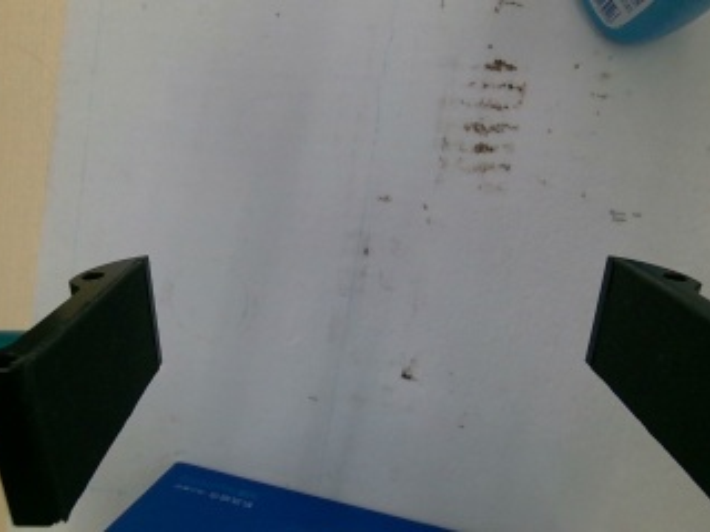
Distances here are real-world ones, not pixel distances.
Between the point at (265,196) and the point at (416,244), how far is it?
9.3 cm.
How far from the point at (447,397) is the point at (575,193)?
13.4 cm.
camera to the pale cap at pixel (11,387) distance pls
I can't spot any pale cap.
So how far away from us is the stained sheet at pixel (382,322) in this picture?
28.2 cm.
